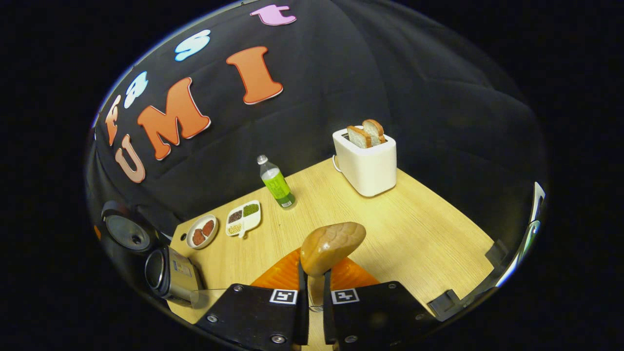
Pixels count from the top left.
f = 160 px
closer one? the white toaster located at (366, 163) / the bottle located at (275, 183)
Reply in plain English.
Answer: In this photo, of the white toaster located at (366, 163) and the bottle located at (275, 183), the one closer to the camera is the white toaster.
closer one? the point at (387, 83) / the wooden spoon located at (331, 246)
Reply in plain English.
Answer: In this photo, of the point at (387, 83) and the wooden spoon located at (331, 246), the one closer to the camera is the wooden spoon located at (331, 246).
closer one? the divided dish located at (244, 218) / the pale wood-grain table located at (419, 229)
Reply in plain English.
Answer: In this photo, of the divided dish located at (244, 218) and the pale wood-grain table located at (419, 229), the one closer to the camera is the pale wood-grain table.
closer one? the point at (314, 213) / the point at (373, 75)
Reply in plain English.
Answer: In this photo, of the point at (314, 213) and the point at (373, 75), the one closer to the camera is the point at (314, 213).
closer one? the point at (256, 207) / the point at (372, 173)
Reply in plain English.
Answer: In this photo, of the point at (256, 207) and the point at (372, 173), the one closer to the camera is the point at (372, 173).
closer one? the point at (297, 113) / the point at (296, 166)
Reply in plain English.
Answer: In this photo, of the point at (297, 113) and the point at (296, 166), the one closer to the camera is the point at (297, 113).
